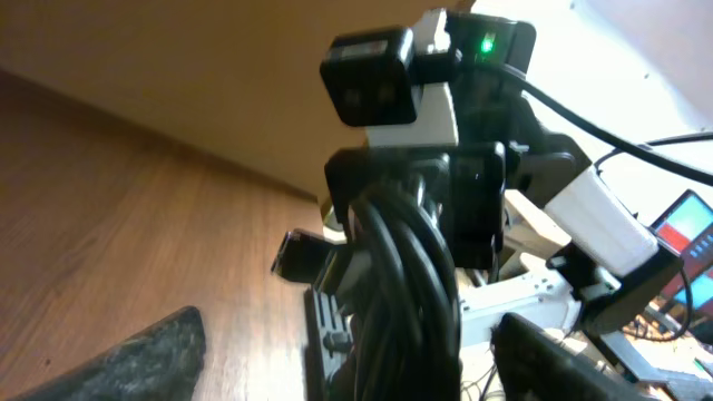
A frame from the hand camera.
- distance from camera to the point at 25,355?
A) 13.5in B) 22.4in
- A
- In terms of distance to the camera, which is greater: the point at 487,158 or the point at 195,222?
A) the point at 195,222 B) the point at 487,158
- A
- Distance, the point at 25,355 to the point at 631,60?
A) 132.9in B) 66.3in
- A
